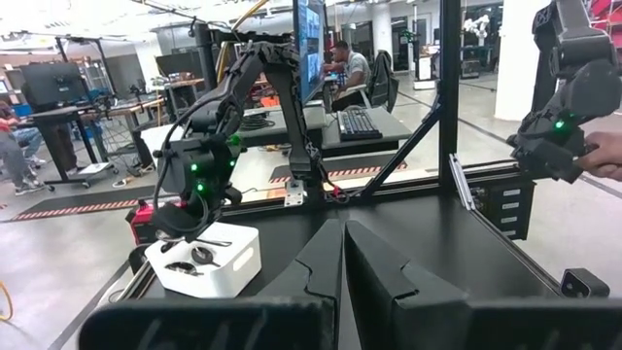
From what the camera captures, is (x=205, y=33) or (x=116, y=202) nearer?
(x=205, y=33)

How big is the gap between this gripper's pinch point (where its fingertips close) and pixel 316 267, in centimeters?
4.1

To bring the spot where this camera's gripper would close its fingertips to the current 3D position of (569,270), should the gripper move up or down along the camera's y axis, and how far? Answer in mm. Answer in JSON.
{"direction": "down", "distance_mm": 118}

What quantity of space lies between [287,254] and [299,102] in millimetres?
341

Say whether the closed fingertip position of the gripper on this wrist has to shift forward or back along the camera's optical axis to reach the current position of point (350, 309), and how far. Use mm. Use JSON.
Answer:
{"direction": "forward", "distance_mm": 398}

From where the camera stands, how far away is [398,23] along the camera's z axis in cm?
473.6

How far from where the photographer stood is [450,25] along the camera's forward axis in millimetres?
695

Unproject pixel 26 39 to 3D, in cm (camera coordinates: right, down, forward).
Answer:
(-388.0, -187.3, 421.4)

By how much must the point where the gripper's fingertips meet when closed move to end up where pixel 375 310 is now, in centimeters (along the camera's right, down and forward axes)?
(0.4, 1.0, -4.0)

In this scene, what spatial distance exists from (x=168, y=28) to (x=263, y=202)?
4.904 m

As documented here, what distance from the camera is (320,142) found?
1.211 meters

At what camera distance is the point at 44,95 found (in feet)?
11.303

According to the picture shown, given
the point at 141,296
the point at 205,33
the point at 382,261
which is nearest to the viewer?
the point at 382,261

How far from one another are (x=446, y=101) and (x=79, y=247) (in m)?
2.928

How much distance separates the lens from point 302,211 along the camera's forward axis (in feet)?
2.775

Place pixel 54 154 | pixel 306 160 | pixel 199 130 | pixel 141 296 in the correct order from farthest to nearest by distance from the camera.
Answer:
pixel 54 154 → pixel 306 160 → pixel 141 296 → pixel 199 130

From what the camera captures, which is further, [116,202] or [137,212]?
[116,202]

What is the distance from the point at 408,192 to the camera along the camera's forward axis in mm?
845

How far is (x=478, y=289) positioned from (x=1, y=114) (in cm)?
490.0

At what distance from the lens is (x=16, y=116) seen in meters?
3.571

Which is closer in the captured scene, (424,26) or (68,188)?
(68,188)

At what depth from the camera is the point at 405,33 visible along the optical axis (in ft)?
15.247

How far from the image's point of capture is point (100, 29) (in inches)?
175.28

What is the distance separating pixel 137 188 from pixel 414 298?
4054 millimetres

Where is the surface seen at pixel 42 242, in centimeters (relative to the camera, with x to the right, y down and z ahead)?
(-233.5, 55.6, 267.4)

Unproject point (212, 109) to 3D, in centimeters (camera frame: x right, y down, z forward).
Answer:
(-15.8, -10.7, 48.9)

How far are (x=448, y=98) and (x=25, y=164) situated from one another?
483.8 centimetres
